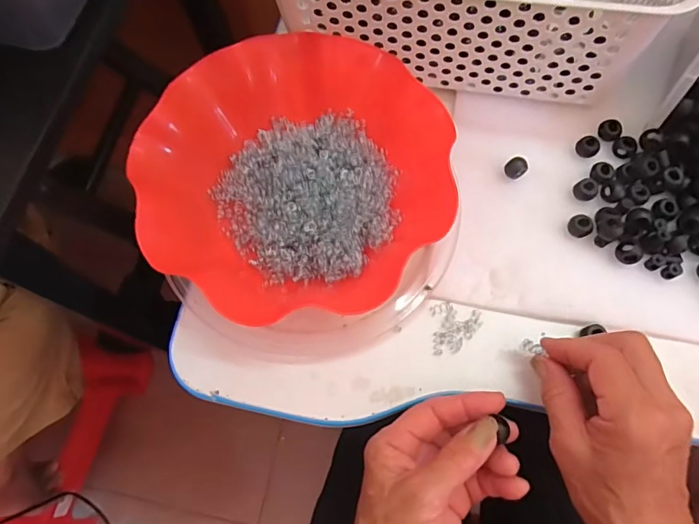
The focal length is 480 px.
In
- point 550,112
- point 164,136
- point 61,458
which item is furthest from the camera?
point 61,458

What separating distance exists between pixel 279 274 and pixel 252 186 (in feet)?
0.253

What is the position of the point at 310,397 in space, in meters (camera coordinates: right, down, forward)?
(-0.029, 0.098, 0.344)

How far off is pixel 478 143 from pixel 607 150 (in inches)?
4.11

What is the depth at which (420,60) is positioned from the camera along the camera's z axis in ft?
1.285

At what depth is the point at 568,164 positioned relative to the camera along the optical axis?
389 mm

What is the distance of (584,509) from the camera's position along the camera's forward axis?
272mm

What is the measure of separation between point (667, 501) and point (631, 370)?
0.068 meters

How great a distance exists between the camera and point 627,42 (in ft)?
1.087

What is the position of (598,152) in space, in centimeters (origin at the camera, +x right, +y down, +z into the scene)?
(20.6, -9.0, 39.3)

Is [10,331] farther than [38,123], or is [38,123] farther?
[10,331]

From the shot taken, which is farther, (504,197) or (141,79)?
(141,79)

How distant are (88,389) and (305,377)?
0.670 meters

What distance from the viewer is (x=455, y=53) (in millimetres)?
375

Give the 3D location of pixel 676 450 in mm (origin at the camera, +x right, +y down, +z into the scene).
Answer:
(172, 100, 251)

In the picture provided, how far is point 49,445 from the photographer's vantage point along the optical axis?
789 millimetres

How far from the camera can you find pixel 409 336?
35.4 cm

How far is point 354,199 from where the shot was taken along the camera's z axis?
1.160ft

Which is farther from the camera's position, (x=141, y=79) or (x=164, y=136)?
(x=141, y=79)

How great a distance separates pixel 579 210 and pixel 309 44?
24.7 cm

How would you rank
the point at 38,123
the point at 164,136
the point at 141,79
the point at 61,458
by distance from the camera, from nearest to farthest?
the point at 38,123
the point at 164,136
the point at 141,79
the point at 61,458

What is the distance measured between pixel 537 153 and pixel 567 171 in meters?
0.028

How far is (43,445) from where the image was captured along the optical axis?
78.1 centimetres
